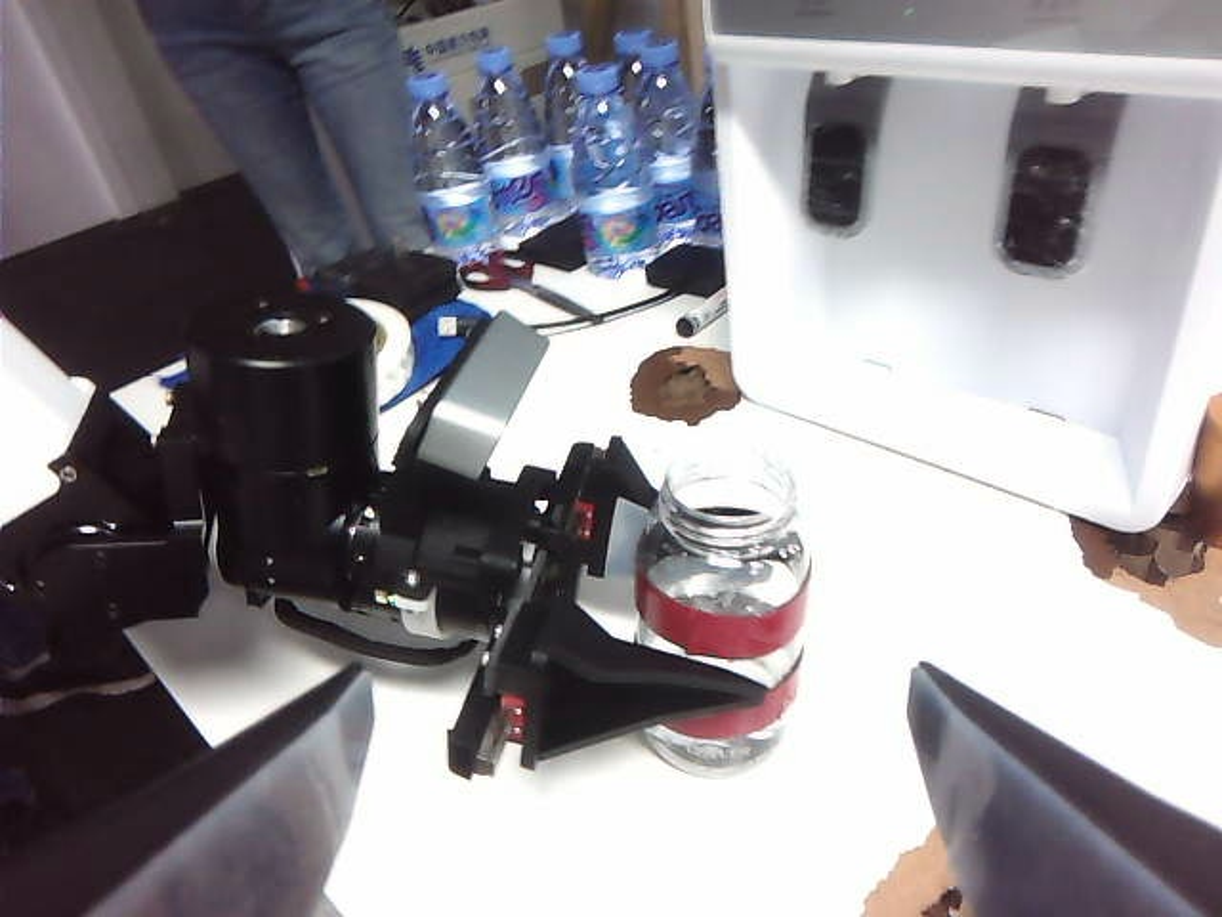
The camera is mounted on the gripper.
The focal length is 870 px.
If the robot grabbed at the view's centre and missed the tape roll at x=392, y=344, which way should the next attempt move, left or right? Format: JSON

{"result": "left"}

If I add a logo on one half, which half keeps it off the tape roll, left or right? Format: JSON

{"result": "right"}

